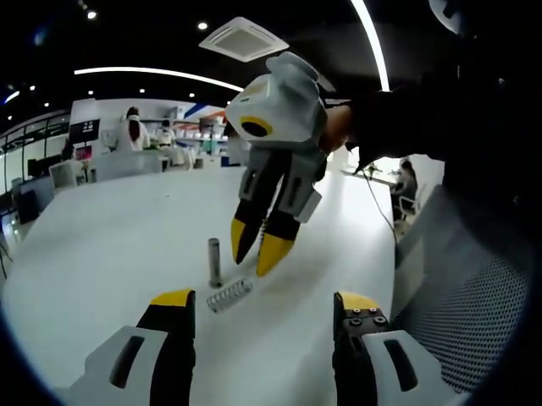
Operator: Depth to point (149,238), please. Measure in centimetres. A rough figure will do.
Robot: 26 cm
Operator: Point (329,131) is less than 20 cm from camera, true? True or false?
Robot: true
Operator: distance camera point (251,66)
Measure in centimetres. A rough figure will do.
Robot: 282 cm
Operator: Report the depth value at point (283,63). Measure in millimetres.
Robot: 107 mm
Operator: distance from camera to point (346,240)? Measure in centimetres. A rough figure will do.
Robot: 33 cm
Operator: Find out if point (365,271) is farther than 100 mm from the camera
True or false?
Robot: true
